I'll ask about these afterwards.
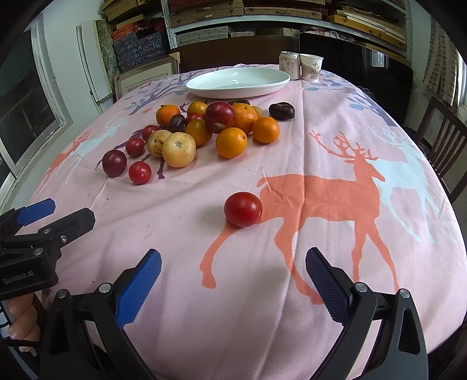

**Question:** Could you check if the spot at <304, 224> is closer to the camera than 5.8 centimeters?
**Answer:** No

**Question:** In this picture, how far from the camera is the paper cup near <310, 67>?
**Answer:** ~37.6 centimeters

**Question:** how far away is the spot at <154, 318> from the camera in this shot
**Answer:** ~10.0 centimeters

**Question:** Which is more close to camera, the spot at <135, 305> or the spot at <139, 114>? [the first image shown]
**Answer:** The spot at <135, 305>

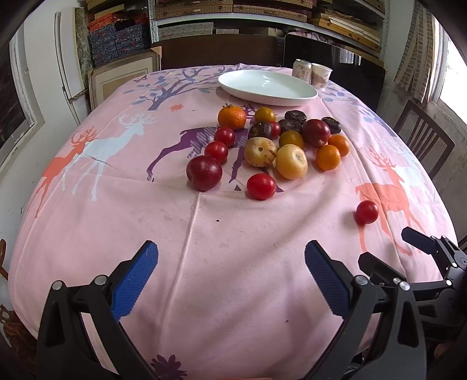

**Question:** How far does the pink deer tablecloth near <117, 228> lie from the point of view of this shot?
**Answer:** ~16.6 centimeters

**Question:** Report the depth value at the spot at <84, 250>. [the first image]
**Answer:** ~13.8 centimeters

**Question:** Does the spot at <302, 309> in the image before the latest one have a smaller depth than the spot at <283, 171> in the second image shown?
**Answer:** Yes

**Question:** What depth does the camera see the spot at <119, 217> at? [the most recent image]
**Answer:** ~17.5 centimeters

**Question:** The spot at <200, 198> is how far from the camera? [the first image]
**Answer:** ~17.1 centimeters

